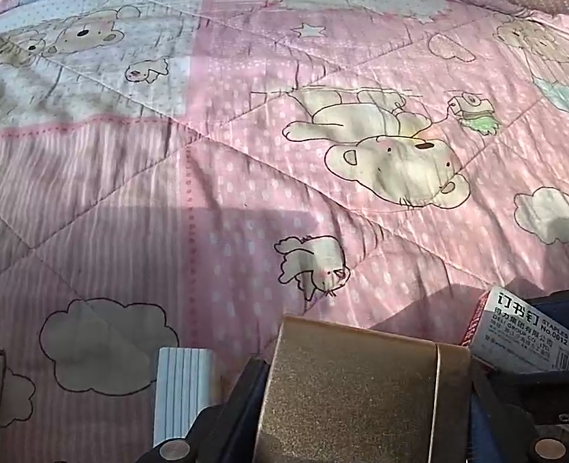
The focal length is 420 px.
How far is the point at (10, 167) from where the picture was taken? Use cm. Just the number. Answer: 22.8
Give me the depth of the point at (101, 106). Use cm. Just the number. Answer: 26.0
From the camera's point of view, is the point at (365, 355) or the point at (384, 127) farther away? Answer: point at (384, 127)
How far away from the viewer does the point at (537, 448) sit? Use cm. Just the number. Answer: 6.5
Distance of the point at (14, 297) from camera < 13 cm? Answer yes or no. Answer: No.
Distance of the point at (315, 121) from camera < 20 cm? Answer yes or no. Answer: No.
